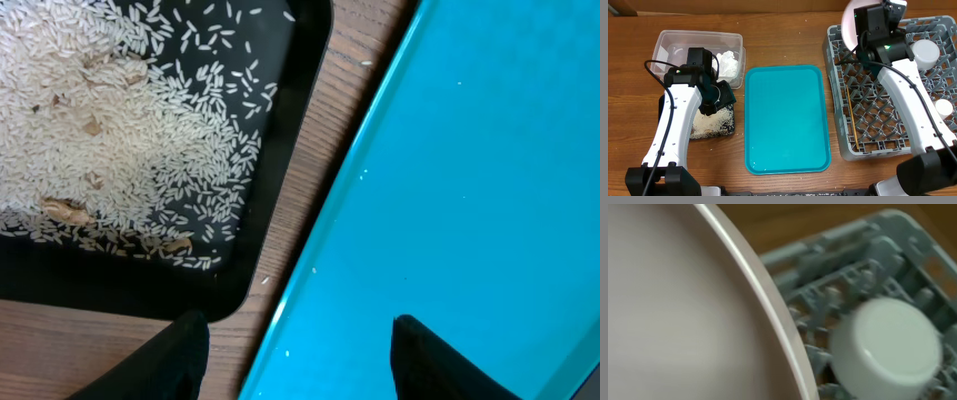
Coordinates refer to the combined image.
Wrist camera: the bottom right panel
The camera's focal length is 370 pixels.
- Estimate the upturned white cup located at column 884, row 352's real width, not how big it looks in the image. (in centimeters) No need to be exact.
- 11 cm
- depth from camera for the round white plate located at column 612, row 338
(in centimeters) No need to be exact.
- 12 cm
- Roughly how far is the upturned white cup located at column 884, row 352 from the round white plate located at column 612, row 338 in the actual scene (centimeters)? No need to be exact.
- 26 cm
